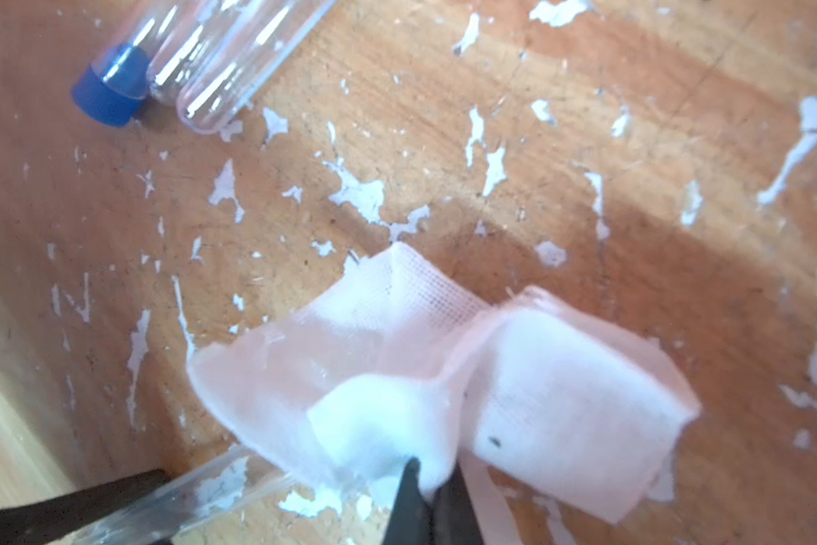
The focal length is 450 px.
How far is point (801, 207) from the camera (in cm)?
8.4
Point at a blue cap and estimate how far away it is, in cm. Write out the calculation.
Position in the image: (108, 93)
Edge pixels: (90, 116), (143, 50)
Span in pixels = sqrt((143 - 90)^2 + (116 - 50)^2) = 85 px
Actual span ≈ 2.3 cm
Depth = focal length * actual span / span in pixels = 450 * 2.3 / 85 = 12.2 cm
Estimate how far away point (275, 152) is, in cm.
12.5
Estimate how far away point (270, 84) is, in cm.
12.5
